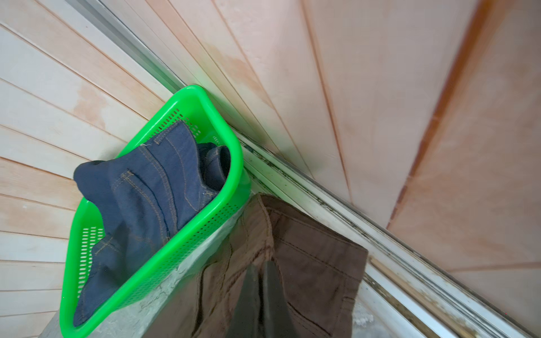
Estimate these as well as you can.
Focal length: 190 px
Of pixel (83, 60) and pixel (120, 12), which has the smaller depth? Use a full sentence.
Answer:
Between pixel (83, 60) and pixel (120, 12), the one more in the foreground is pixel (120, 12).
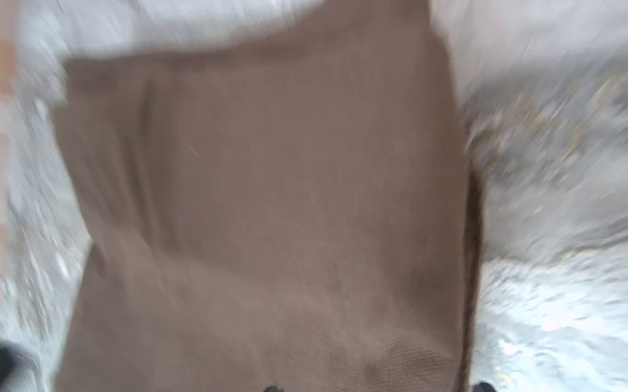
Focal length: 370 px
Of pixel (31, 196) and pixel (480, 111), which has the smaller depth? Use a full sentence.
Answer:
Between pixel (31, 196) and pixel (480, 111), the one more in the foreground is pixel (480, 111).
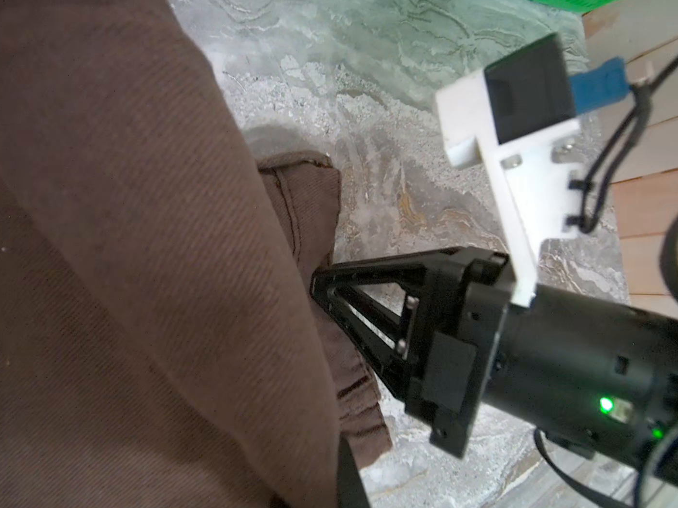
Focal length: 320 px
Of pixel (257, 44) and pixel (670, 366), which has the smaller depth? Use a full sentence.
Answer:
Between pixel (257, 44) and pixel (670, 366), the one more in the foreground is pixel (670, 366).
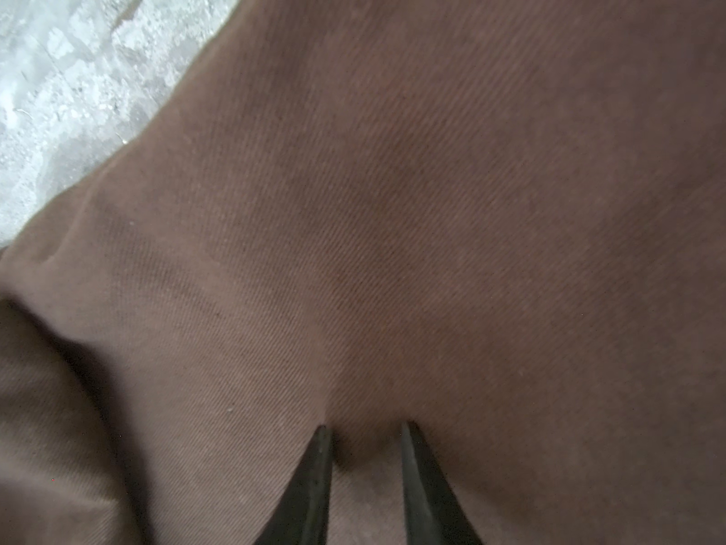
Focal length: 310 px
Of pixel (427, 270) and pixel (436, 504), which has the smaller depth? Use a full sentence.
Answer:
Between pixel (427, 270) and pixel (436, 504), the one more in the foreground is pixel (436, 504).
